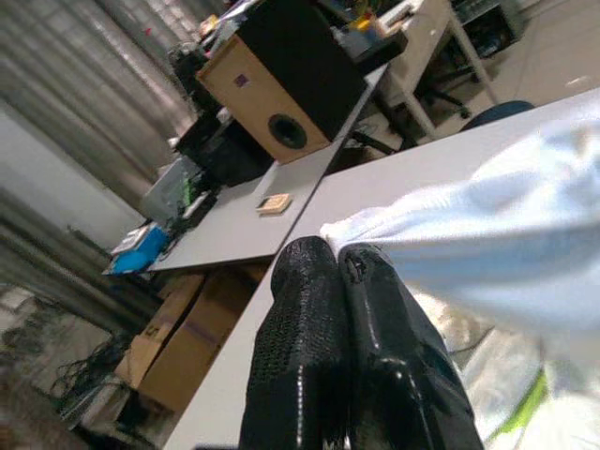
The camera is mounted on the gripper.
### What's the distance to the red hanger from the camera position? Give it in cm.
Not in frame

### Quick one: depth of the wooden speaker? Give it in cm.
85.2 centimetres

